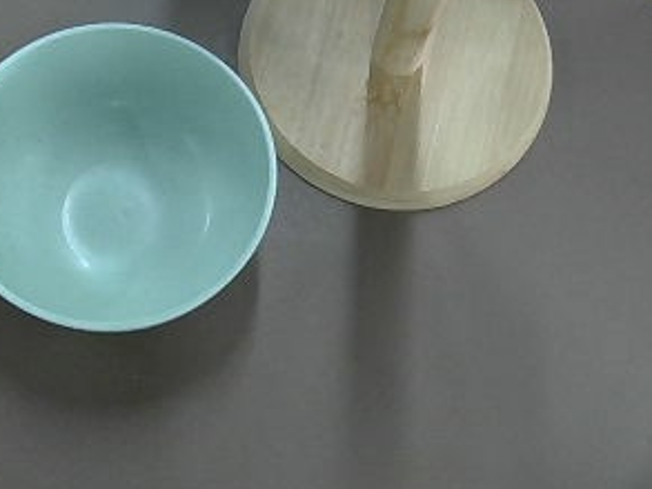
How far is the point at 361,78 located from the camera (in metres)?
0.49

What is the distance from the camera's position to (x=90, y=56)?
440mm

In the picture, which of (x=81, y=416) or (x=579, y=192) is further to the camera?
(x=579, y=192)

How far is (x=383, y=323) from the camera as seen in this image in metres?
0.46

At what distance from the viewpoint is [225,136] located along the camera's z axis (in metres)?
0.44

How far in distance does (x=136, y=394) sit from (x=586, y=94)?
259 millimetres

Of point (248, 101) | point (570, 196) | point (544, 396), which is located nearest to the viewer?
point (248, 101)

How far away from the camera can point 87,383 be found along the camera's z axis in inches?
17.40

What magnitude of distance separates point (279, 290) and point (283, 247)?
0.02 metres

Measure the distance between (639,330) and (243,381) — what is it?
18.1 cm

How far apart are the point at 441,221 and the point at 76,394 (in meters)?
0.18

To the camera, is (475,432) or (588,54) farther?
(588,54)

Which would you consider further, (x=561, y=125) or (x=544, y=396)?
(x=561, y=125)

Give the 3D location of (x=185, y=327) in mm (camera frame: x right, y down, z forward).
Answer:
(-62, 37, 454)

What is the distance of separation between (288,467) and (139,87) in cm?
17.9

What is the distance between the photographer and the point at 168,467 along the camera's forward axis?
43.5 centimetres

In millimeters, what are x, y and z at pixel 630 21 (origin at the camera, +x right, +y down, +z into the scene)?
(151, -111, 525)

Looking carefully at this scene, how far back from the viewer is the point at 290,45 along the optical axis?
19.31 inches

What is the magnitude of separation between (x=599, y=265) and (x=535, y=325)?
4.3cm

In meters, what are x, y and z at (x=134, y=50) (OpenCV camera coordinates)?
(-0.082, -0.084, 0.440)

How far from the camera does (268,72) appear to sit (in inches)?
19.10

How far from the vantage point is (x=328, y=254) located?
471 millimetres

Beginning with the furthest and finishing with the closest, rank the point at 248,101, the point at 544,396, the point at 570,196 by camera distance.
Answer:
the point at 570,196
the point at 544,396
the point at 248,101
